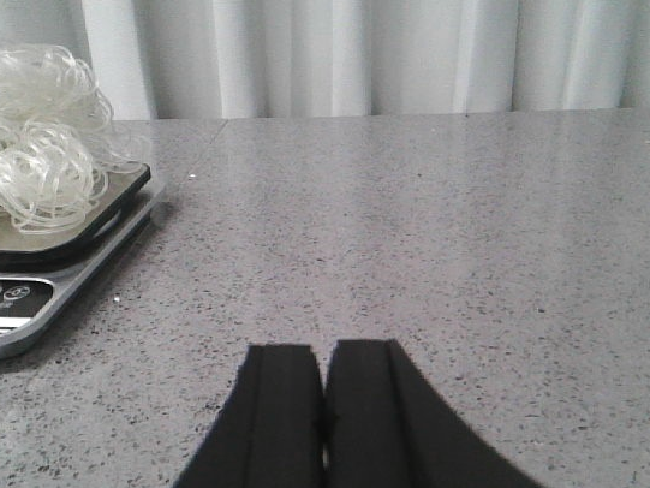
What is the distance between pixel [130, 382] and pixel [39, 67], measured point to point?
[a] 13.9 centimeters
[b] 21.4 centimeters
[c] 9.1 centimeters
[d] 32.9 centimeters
[b] 21.4 centimeters
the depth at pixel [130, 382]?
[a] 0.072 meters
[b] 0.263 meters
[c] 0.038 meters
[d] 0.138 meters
[b] 0.263 meters
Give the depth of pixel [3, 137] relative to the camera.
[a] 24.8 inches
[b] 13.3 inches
[b] 13.3 inches
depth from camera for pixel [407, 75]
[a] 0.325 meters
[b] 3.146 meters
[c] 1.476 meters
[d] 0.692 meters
[d] 0.692 meters
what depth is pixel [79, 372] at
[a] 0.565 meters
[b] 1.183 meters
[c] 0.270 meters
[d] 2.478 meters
[c] 0.270 meters
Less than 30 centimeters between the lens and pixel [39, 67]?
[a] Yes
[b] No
[b] No
